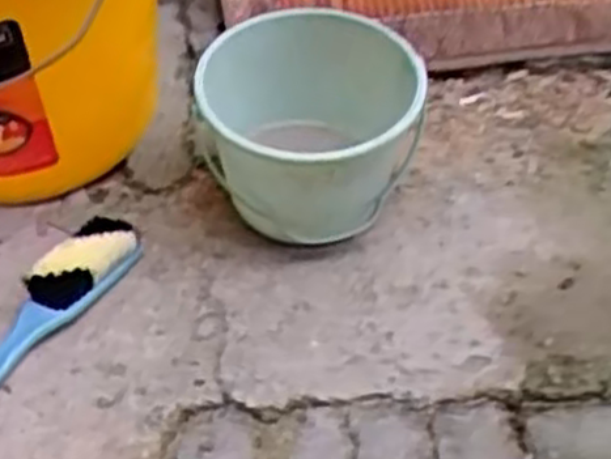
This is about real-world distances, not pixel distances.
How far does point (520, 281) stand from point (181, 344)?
0.24m

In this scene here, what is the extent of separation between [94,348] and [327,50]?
0.923ft

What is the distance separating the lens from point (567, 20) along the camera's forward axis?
928mm

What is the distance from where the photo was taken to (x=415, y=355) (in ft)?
2.17

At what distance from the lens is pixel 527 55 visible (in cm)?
91.7

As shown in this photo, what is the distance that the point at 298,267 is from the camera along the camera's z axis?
72.1cm

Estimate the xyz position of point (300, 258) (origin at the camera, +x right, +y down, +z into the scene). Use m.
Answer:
(-0.004, 0.021, 0.736)

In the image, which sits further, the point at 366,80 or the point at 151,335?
the point at 366,80

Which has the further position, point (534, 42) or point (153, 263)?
point (534, 42)

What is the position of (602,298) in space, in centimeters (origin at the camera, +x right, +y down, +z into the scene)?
(20.7, 4.8, 71.5)

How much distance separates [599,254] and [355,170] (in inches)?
8.30

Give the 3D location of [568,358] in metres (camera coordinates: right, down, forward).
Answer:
(0.172, 0.085, 0.672)

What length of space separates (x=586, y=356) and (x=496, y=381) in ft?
0.21

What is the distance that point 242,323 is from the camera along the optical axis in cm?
68.4

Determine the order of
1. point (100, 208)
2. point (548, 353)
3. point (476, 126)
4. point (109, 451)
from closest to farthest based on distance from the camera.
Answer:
point (109, 451)
point (548, 353)
point (100, 208)
point (476, 126)

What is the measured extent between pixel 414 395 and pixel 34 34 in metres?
0.33

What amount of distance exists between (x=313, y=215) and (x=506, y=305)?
0.15 meters

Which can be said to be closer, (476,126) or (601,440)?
(601,440)

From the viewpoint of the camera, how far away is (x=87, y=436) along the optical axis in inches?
24.41

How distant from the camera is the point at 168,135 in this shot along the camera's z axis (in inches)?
32.28

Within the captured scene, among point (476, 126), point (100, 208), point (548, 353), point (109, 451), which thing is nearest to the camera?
point (109, 451)

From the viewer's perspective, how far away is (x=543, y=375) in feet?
2.17

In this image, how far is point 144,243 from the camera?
0.73m
